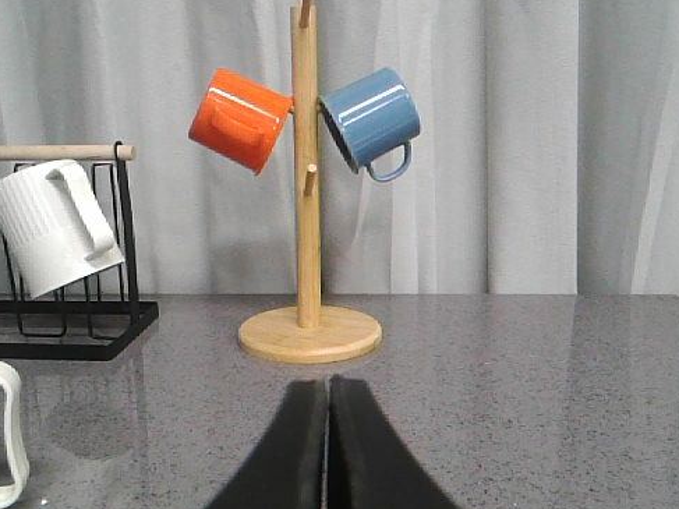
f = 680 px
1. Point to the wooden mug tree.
(308,195)
